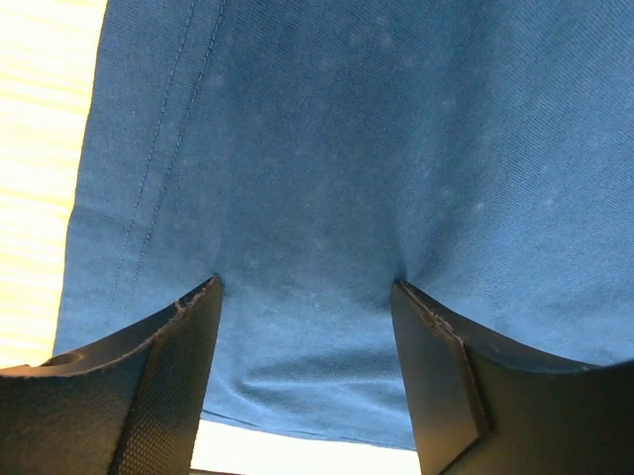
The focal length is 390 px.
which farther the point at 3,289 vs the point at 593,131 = The point at 3,289.
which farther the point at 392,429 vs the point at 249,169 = The point at 392,429.
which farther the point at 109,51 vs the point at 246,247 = The point at 246,247.
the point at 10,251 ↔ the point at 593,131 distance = 20.2 centimeters.
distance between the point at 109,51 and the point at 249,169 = 4.8 centimeters.
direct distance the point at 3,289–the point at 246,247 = 10.7 centimeters.
